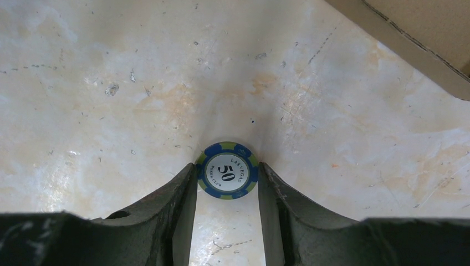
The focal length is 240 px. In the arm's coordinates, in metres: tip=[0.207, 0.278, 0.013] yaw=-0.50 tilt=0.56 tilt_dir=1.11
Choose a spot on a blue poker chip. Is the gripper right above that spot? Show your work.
Blue poker chip: pixel (227, 162)
Spot straight below the gripper: (228, 167)
Offset right in the picture ≈ -0.001 m
Offset up in the picture ≈ 0.004 m
Picture right, in the arm's axes = (cos(yaw), sin(yaw)) = (cos(-0.50), sin(-0.50)) = (0.878, -0.479)
Picture up, in the arm's axes = (-sin(yaw), cos(yaw)) = (0.479, 0.878)
Move = offset right * picture right + offset up * picture up = -0.001 * (0.878, -0.479) + 0.004 * (0.479, 0.878) = (0.001, 0.004) m
New position = tip + move = (0.207, 0.278) + (0.001, 0.004) = (0.208, 0.282) m
Distance to move = sqrt(0.001^2 + 0.004^2) = 0.004 m
Lined up (within 0.02 m)? 0.004 < 0.02, so yes
